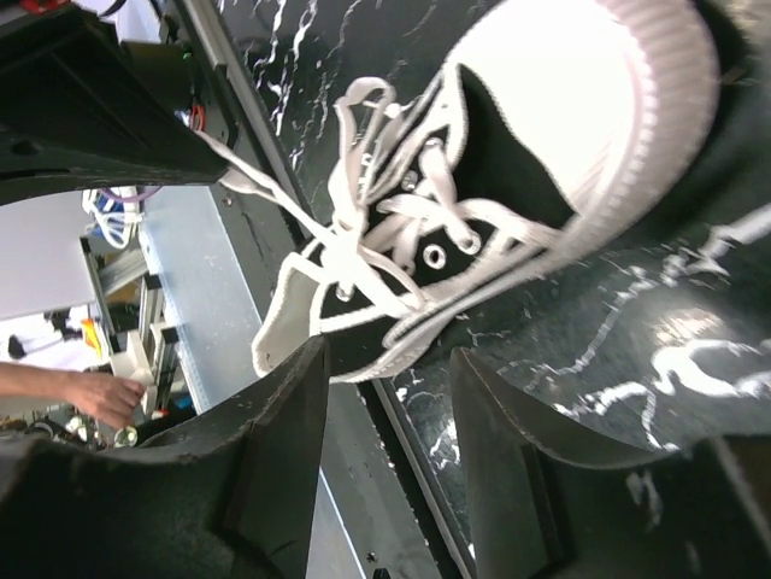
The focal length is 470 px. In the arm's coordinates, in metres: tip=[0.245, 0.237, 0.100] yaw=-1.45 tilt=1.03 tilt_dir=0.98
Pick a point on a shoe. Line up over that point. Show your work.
Shoe: pixel (566, 113)
Where the gripper would land: (553, 301)
Gap right in the picture: about 0.027 m
Gap up in the picture: about 0.072 m
Picture right, in the arm's axes = (cos(yaw), sin(yaw)) = (cos(-1.45), sin(-1.45)) = (0.121, -0.993)
Picture up, in the arm's axes = (-sin(yaw), cos(yaw)) = (0.993, 0.121)
Move = gap right * picture right + gap up * picture up = 0.027 * (0.121, -0.993) + 0.072 * (0.993, 0.121) = (0.075, -0.018) m
Goal = tip + move = (0.245, 0.237) + (0.075, -0.018) = (0.320, 0.219) m
Length of the move = sqrt(0.075^2 + (-0.018)^2) = 0.077 m
Lined up to begin with (within 0.02 m)? 0.077 >= 0.02, so no
